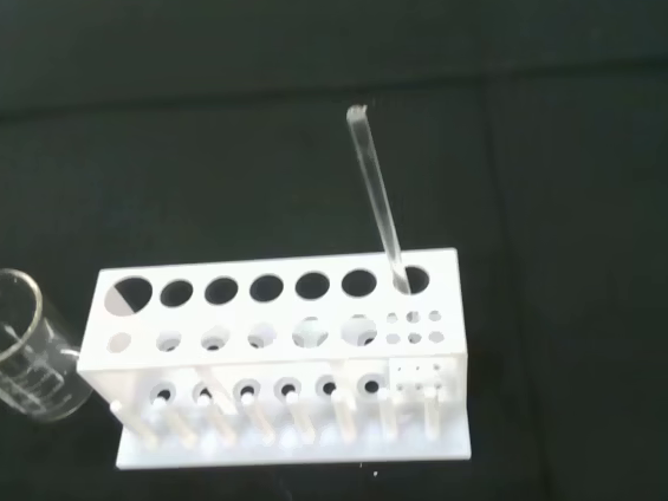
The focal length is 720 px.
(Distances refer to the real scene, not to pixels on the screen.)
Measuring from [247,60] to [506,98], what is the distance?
0.250 m

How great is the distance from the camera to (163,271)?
0.458m

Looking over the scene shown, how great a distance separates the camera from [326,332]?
0.425 meters

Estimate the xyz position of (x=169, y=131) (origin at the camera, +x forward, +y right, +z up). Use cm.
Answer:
(65.8, -15.0, 10.8)

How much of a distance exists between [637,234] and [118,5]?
57.5 centimetres

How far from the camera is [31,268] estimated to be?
588 mm

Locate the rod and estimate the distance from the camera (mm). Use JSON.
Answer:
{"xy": [377, 203], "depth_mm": 343}

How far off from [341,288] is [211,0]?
460mm

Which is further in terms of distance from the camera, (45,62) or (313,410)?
(45,62)

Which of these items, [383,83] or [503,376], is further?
[383,83]

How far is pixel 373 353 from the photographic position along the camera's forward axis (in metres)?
0.402

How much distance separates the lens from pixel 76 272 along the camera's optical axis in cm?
58.0

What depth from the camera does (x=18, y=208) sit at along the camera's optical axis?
24.73 inches

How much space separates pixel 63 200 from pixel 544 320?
410 millimetres

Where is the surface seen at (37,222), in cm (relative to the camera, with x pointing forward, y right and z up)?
(61.5, -25.1, 2.4)

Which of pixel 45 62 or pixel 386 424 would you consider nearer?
pixel 386 424

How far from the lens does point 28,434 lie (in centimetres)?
50.4

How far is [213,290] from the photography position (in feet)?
1.478

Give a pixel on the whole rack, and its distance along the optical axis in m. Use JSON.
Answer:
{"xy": [284, 357], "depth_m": 0.409}
